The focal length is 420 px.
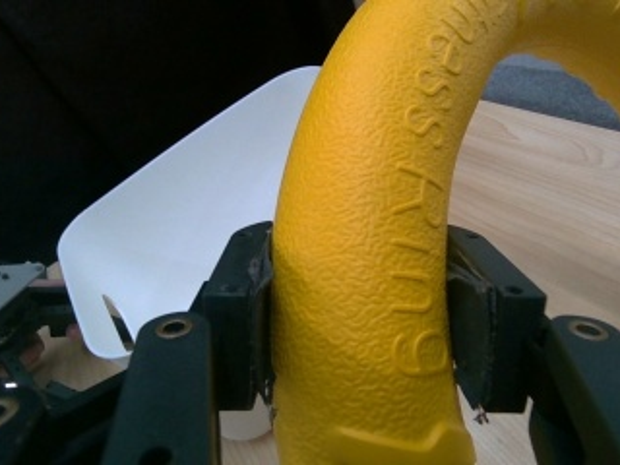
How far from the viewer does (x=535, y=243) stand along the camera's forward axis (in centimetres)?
33.4

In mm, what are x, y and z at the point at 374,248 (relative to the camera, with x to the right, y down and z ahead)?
(12, 3, 77)

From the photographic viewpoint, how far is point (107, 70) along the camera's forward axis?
1214 millimetres

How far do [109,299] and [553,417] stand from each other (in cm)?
32.4

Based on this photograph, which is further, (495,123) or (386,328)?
(495,123)

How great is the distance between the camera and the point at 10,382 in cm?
35.8

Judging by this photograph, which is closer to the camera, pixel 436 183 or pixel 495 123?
pixel 436 183

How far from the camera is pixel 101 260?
34.0 cm

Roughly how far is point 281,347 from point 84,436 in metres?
0.035

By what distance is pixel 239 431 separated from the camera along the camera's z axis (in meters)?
0.292

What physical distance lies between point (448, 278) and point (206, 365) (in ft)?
0.165

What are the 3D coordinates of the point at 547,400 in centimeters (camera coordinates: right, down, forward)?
(3.9, 2.8, 6.9)

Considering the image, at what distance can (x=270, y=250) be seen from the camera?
9.1 cm

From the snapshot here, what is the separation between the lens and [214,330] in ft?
0.244

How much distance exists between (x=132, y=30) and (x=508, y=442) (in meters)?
1.340

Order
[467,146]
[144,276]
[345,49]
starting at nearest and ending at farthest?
[345,49]
[144,276]
[467,146]

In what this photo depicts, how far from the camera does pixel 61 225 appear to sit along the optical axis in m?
1.296

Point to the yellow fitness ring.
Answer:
(374, 241)
